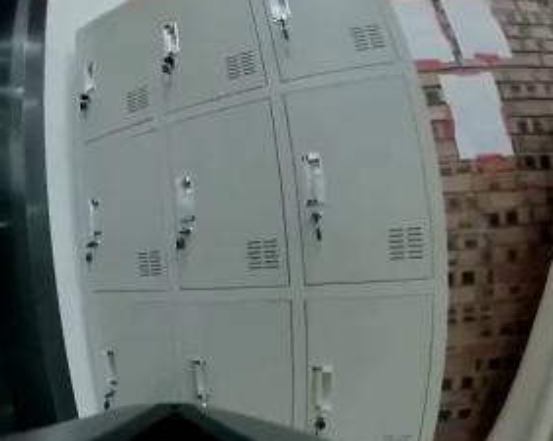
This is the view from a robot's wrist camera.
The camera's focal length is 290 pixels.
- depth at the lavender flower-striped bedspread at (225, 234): Not in the image.
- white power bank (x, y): No white power bank in view.
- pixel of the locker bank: (251, 191)
